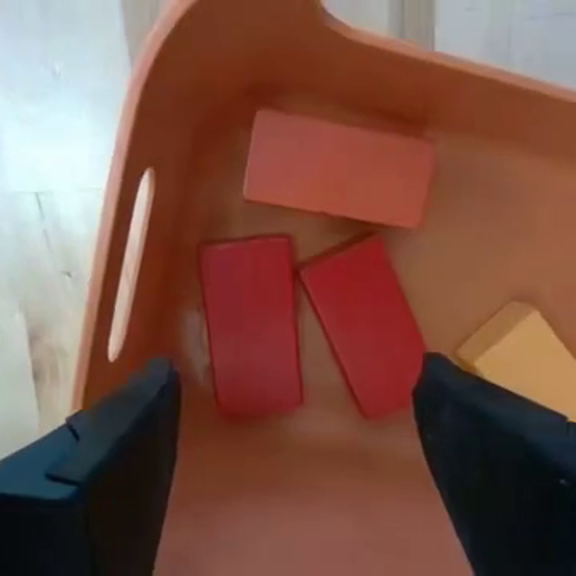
Which way, up or down in its own camera frame, should the end effector shift to point directly at the orange block at 330,168?
=> up
Under 18 centimetres from my fingertips to the red bar block at 245,264? Answer yes or no.
=> yes
For alignment with the orange block at 330,168, would you move the gripper left or right?
=> right
How much approach distance remains between the fingertips and the orange block at 330,168? (in centimeters) Roughly is fine.
=> 8 centimetres
